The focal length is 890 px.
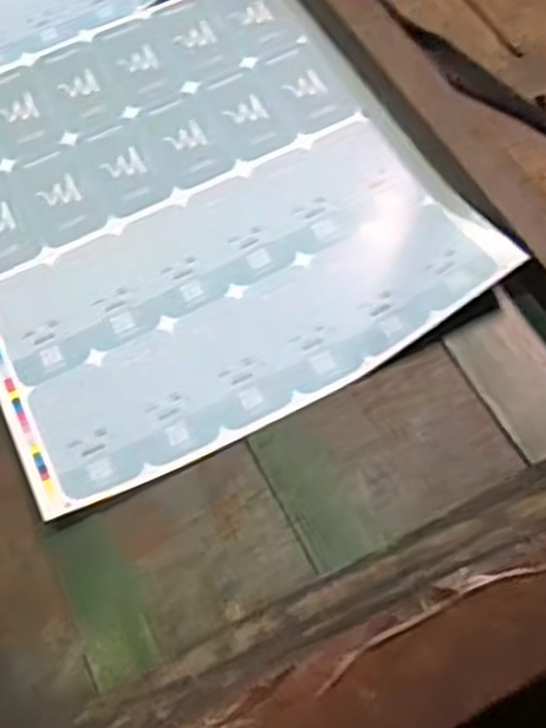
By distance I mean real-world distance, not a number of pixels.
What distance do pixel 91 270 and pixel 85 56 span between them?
216mm

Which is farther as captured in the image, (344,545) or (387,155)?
(387,155)

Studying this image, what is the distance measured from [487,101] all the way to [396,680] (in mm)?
432

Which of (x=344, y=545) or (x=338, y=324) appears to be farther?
(x=338, y=324)

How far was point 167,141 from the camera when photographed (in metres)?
0.700

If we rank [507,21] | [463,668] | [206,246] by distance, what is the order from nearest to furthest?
1. [463,668]
2. [206,246]
3. [507,21]

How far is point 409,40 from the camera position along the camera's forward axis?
0.683 m

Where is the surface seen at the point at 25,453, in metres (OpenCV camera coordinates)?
(-0.164, 0.059, 0.588)

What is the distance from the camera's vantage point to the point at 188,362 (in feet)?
2.017

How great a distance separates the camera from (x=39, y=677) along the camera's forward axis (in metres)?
0.540

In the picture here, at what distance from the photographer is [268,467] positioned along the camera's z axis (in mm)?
583

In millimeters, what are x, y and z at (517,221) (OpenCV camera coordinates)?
(170, -100, 622)

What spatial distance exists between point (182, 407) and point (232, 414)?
0.034m

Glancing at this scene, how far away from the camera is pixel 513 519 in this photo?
21.97 inches

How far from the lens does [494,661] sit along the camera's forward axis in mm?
522

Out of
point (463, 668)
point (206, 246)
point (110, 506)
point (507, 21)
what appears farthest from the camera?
point (507, 21)

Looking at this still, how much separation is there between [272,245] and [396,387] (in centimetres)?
14.2

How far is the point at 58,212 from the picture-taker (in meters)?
0.676

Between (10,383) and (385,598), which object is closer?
(385,598)

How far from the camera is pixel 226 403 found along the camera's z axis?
1.970 feet

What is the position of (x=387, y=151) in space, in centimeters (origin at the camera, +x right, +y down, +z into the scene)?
(8.9, -16.6, 68.8)

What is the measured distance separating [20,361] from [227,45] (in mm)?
327

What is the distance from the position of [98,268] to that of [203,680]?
11.67 inches
